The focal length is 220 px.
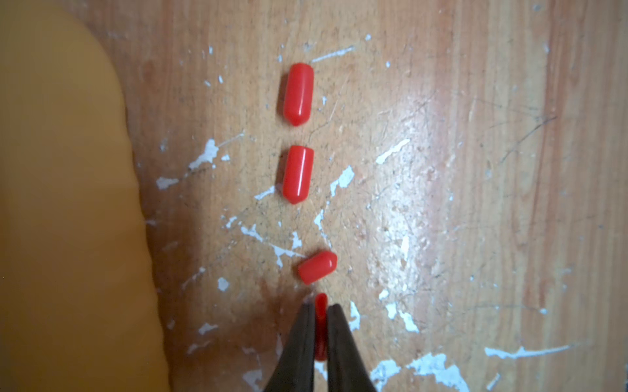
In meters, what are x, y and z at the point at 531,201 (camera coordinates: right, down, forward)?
(0.110, 0.005, 0.113)

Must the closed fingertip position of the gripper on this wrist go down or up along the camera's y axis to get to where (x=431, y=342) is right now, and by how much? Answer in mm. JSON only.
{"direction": "down", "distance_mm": 23}

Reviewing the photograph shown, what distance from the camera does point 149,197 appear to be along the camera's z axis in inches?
3.86

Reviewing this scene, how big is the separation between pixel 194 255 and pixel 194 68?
7.9 cm

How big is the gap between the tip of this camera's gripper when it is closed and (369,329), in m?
0.03

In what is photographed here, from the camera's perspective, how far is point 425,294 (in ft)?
0.36

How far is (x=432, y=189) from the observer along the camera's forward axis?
0.11m

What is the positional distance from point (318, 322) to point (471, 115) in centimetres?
11.4

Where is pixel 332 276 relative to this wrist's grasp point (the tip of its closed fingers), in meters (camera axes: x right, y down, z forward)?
(0.007, -0.011, 0.011)

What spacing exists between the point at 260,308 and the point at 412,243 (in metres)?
0.08

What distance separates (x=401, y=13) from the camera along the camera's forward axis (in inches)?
4.04

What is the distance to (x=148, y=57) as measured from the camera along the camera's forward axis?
95 mm

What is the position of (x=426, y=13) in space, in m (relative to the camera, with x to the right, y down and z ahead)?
(0.052, -0.078, 0.103)

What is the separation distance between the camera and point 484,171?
0.11 meters

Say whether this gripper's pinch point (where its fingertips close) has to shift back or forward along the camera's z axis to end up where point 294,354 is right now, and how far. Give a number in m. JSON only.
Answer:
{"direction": "back", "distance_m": 0.029}

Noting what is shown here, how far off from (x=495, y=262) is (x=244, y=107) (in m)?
0.14

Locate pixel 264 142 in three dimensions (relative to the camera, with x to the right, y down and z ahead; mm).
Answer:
(-24, -21, 101)

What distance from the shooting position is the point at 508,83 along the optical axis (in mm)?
109

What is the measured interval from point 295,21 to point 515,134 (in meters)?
0.12

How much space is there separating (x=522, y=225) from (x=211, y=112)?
0.16m

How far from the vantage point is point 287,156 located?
96 millimetres

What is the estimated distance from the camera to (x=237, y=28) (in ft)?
0.32
